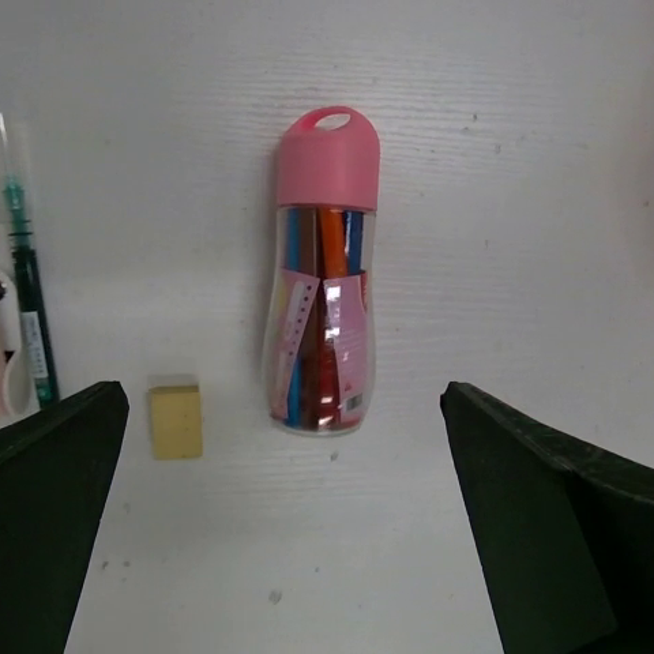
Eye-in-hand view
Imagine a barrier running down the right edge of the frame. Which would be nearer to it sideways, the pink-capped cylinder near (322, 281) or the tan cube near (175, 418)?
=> the pink-capped cylinder
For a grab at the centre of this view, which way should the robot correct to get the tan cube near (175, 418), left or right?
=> left
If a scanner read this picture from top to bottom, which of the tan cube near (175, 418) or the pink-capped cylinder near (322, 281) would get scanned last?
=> the tan cube
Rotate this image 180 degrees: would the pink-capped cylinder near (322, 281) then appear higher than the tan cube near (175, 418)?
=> no
